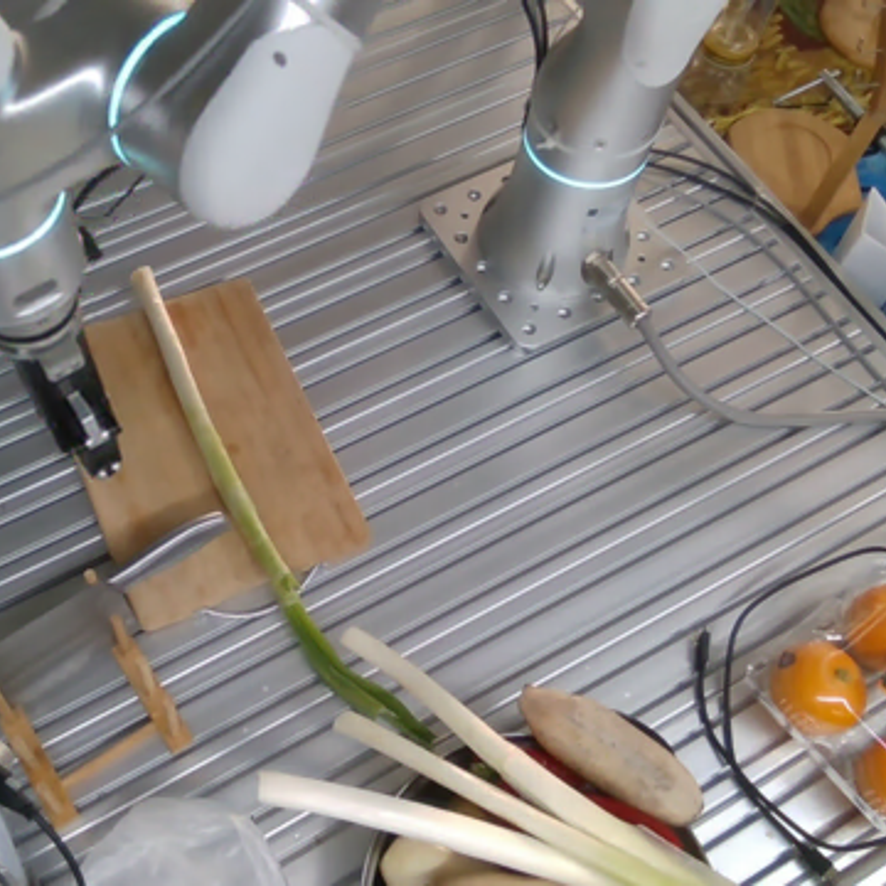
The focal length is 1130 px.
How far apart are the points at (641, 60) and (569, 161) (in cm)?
13.9
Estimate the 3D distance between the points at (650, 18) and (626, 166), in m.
0.196
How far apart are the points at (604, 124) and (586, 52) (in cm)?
7.1
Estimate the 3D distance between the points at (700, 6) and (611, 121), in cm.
12.9
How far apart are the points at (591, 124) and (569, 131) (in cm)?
2.5
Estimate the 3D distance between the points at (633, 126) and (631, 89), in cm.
4.9
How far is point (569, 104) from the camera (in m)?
1.020
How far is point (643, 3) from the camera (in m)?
0.886
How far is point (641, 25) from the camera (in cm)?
90.3
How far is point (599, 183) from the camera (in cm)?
108.5
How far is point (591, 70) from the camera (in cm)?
98.0
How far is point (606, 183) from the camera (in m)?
1.086
